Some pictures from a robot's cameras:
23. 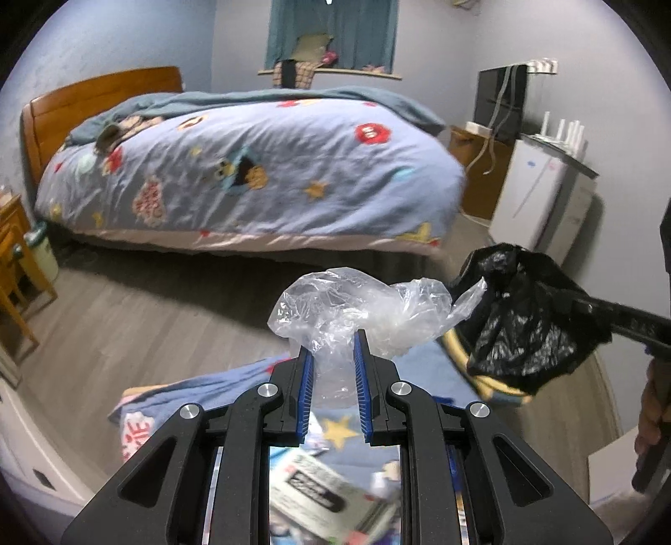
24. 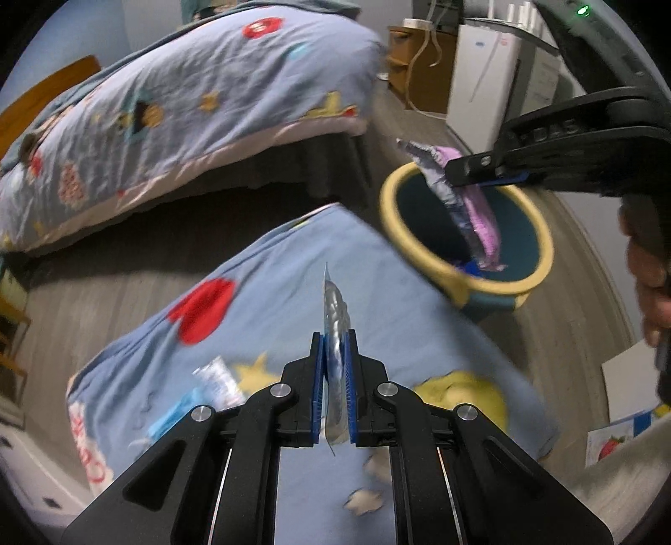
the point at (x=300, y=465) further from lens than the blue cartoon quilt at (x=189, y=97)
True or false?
False
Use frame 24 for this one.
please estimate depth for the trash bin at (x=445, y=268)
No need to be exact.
Approximately 25 centimeters
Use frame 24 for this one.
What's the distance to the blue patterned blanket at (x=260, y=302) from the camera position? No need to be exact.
Approximately 27 centimeters
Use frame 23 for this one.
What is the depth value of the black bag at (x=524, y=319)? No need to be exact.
Approximately 17 centimeters
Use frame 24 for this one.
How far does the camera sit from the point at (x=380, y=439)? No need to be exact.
Approximately 6 centimeters
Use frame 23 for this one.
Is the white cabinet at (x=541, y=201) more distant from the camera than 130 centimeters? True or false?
False
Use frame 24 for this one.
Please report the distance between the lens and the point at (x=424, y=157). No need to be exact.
Approximately 16 centimeters
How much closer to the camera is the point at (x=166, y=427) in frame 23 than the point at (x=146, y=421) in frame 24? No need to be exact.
14 centimeters
